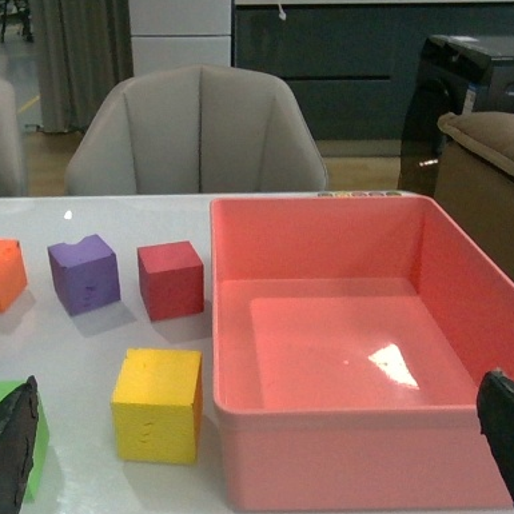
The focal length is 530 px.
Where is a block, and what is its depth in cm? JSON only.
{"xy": [158, 387], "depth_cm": 39.1}
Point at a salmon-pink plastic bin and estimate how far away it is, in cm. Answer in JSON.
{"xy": [362, 317], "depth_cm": 56.5}
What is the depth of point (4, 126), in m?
1.023
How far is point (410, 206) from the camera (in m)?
0.587
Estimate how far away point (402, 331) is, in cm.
54.3
